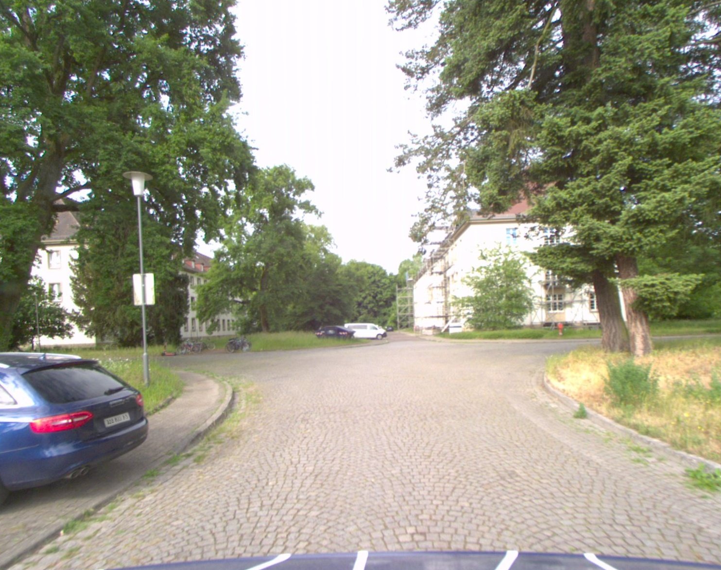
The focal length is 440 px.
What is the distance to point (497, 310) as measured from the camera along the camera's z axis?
3974cm

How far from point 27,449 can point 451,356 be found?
18923 millimetres

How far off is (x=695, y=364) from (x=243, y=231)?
53.3 metres

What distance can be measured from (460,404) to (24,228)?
55.6 feet

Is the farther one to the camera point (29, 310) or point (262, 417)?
point (29, 310)

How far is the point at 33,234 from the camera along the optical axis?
56.1 ft

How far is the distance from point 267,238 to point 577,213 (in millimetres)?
48599

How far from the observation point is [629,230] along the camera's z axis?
10497mm

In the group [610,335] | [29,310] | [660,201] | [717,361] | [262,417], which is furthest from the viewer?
[29,310]

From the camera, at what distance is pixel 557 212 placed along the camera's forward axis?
1119 cm

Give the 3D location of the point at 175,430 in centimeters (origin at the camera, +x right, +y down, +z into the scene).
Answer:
(-324, 256, 756)

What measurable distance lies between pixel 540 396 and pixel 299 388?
6254 mm

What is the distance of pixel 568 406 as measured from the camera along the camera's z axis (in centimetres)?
823

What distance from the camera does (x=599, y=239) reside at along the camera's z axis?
10.7 metres

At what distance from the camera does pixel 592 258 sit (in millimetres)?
11782

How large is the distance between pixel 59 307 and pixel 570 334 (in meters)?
43.0

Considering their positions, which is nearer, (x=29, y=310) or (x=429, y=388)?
(x=429, y=388)

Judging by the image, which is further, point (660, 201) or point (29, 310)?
point (29, 310)

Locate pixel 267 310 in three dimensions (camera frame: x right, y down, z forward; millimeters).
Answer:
(-11698, 3371, 56186)

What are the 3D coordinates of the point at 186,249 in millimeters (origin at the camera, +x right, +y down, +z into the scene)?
(-10852, -2151, 28165)

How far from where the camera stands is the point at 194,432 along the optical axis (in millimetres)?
7367

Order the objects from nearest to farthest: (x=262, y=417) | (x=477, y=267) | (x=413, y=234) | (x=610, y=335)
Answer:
1. (x=262, y=417)
2. (x=610, y=335)
3. (x=413, y=234)
4. (x=477, y=267)

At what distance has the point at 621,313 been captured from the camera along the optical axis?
13.1 metres
